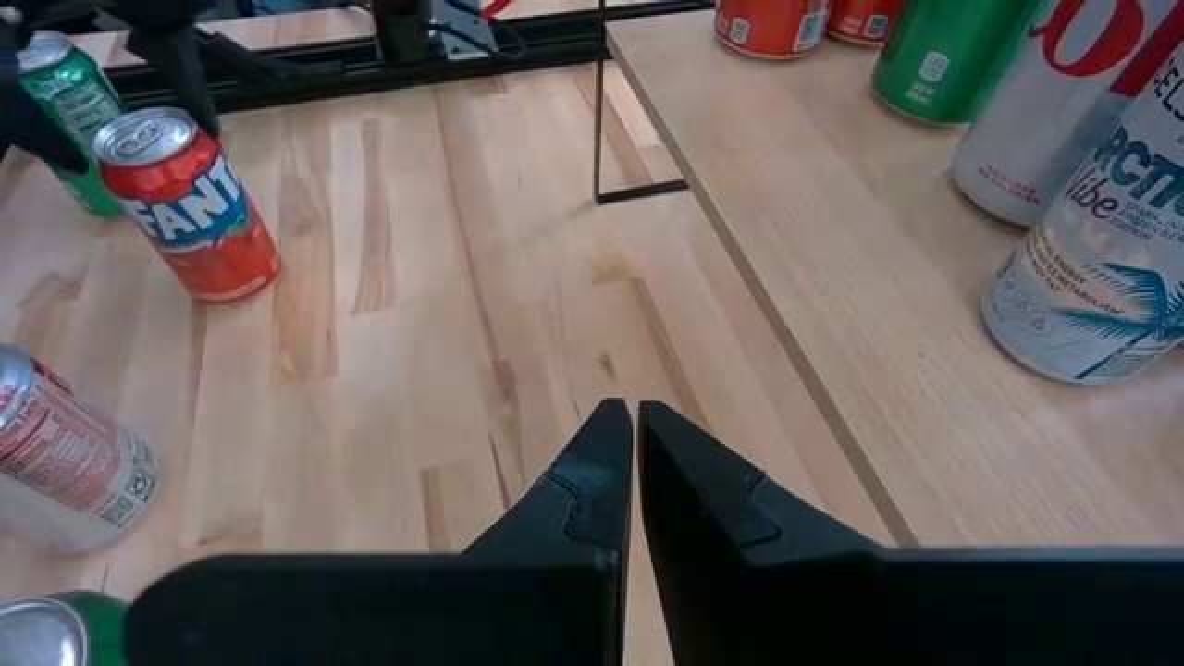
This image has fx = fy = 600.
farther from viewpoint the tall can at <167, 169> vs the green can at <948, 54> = tall can
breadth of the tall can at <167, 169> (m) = 0.06
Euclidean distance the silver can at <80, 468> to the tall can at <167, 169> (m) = 0.17
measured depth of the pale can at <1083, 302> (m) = 0.19
